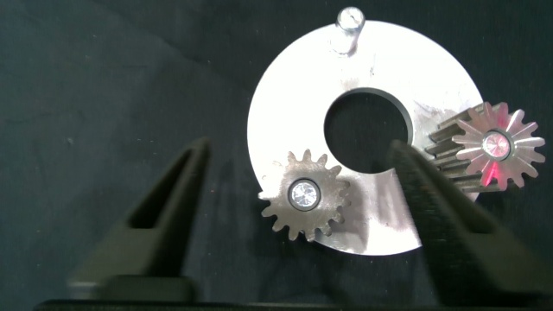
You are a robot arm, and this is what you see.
Depth of the carrier pin at (301, 193) from the viewer, in centimetres? A rough figure will do. 14
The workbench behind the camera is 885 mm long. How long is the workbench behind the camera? The workbench behind the camera is 885 mm long.
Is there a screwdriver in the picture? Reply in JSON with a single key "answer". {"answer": "no"}
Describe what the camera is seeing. A round, shiny metal plate with a hole through its middle sits on a dark surface. Two toothed gears are mounted near its edge, one thin and one much thicker, and a bare metal post stands at the top. Blurry dark gripper fingers reach in from the lower left and lower right.
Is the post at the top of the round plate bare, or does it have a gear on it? The post at the top is bare.
